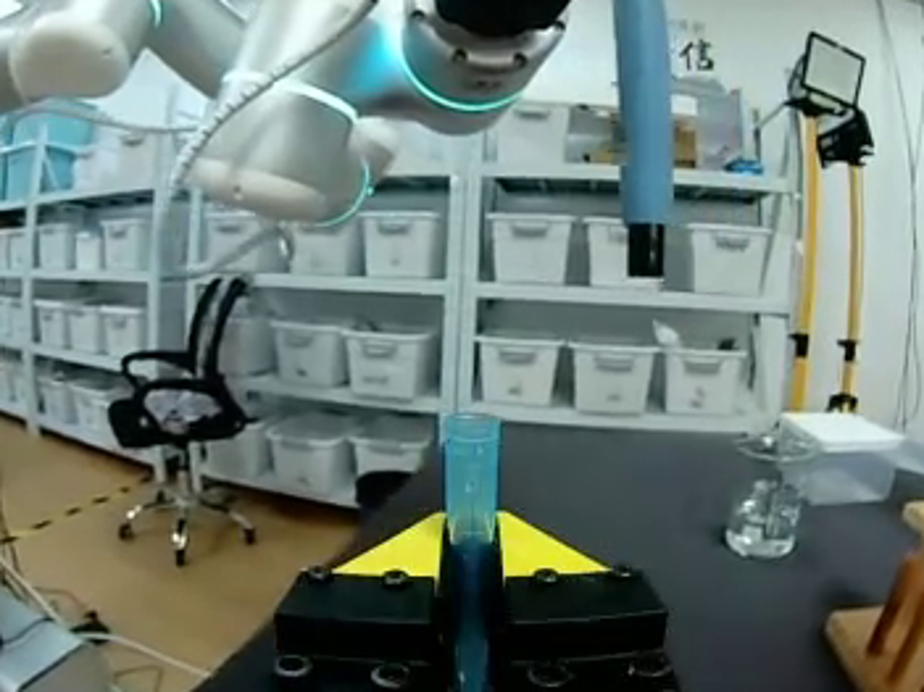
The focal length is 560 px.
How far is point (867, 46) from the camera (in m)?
1.996
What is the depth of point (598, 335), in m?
2.173
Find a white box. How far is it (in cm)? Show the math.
Location: (530, 240)
Edge pixels: (493, 248), (567, 248)
Apparent span = 567 - 493 = 74 px
Real span ≈ 24.9 cm
Depth = focal length · real span / apparent span = 560 · 24.9 / 74 = 188.4 cm
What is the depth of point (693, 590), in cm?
31.7
